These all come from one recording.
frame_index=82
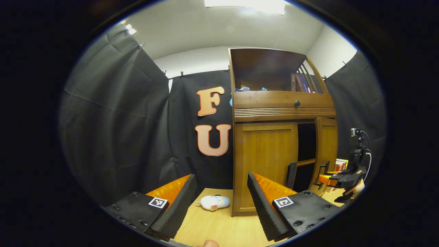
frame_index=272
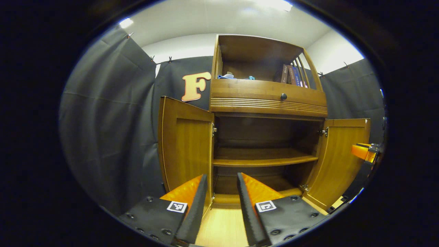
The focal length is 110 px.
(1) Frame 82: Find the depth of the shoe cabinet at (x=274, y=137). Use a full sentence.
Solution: The z-distance from the camera to the shoe cabinet at (x=274, y=137) is 399 millimetres.
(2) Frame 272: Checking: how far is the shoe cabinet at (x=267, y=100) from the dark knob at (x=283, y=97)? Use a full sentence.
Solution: Measured point to point, the shoe cabinet at (x=267, y=100) and the dark knob at (x=283, y=97) are 69 millimetres apart.
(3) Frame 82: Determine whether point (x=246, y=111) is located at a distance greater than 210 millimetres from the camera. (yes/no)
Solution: Yes
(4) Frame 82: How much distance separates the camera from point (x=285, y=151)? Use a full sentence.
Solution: The range from the camera to point (x=285, y=151) is 382 millimetres.
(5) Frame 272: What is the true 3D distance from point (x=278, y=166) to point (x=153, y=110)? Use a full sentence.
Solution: The distance of point (x=278, y=166) from point (x=153, y=110) is about 1207 millimetres.
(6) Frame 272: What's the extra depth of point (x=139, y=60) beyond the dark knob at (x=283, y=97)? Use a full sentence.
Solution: The front-to-back separation from the dark knob at (x=283, y=97) back to point (x=139, y=60) is 225 millimetres.
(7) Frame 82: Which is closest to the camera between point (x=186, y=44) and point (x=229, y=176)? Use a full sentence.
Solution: Of point (x=186, y=44) and point (x=229, y=176), the lower depth value goes to point (x=229, y=176).
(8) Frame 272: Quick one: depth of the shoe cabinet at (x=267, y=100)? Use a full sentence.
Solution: Looking through the camera, the shoe cabinet at (x=267, y=100) is about 379 millimetres away.
